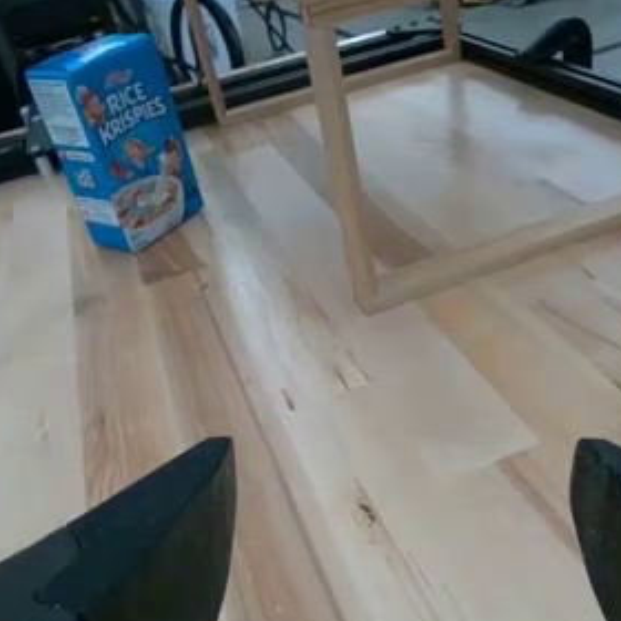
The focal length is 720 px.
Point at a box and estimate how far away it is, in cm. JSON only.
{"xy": [98, 87], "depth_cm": 43.4}
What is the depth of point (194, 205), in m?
0.52
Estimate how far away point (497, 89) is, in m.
0.64
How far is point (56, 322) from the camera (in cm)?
43.2
